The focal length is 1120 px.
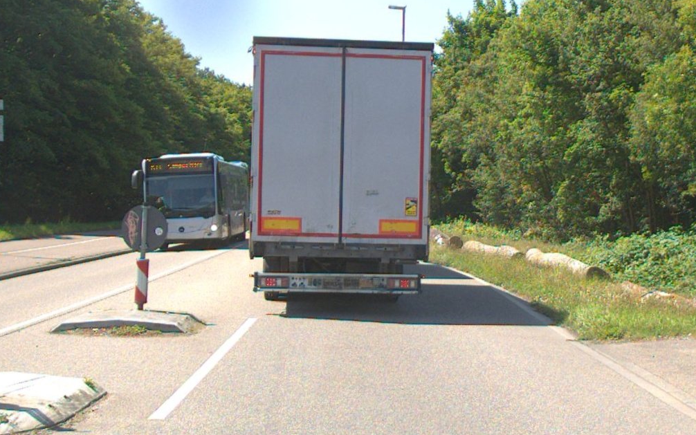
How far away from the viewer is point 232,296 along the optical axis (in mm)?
19205

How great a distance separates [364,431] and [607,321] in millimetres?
6661

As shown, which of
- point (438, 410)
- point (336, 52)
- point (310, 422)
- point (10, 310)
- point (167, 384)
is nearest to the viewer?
point (310, 422)

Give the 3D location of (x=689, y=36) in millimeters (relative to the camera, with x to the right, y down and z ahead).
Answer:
(7692, -3891, 24817)

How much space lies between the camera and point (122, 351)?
11925 millimetres

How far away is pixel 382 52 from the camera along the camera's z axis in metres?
15.3

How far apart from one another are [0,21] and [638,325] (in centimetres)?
4712

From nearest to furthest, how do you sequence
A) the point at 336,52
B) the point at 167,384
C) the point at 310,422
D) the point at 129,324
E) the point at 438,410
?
1. the point at 310,422
2. the point at 438,410
3. the point at 167,384
4. the point at 129,324
5. the point at 336,52

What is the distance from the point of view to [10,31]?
201ft

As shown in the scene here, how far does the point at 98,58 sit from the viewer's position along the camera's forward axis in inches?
2260

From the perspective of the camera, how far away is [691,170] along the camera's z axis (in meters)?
30.0

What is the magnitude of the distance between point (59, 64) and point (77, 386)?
51.7m

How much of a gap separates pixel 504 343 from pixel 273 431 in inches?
229

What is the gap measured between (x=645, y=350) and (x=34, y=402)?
701 centimetres

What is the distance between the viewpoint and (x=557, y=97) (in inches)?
1514

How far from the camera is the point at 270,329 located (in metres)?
15.0

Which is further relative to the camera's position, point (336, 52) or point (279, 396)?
point (336, 52)

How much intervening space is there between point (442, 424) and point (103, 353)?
16.1 ft

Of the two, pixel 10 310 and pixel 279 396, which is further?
pixel 10 310

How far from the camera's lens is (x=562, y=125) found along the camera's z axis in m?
44.1

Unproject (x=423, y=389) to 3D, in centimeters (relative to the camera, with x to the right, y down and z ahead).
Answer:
(66, 142, 966)

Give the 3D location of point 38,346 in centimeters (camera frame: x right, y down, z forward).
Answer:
(-336, 134, 1232)

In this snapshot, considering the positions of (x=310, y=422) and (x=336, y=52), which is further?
(x=336, y=52)
